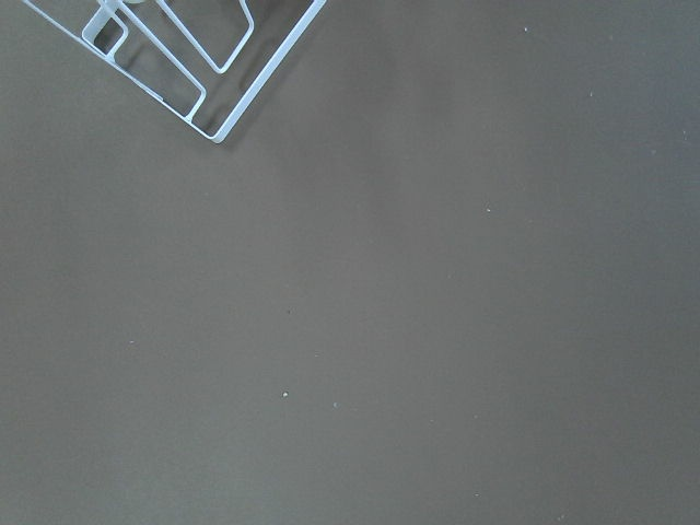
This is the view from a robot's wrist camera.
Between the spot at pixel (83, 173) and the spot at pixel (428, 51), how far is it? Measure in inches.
Around 10.9 inches
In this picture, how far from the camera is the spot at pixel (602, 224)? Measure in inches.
Around 14.3 inches
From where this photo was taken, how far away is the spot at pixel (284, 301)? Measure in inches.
Around 15.0 inches
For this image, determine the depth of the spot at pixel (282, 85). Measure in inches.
Around 14.9 inches
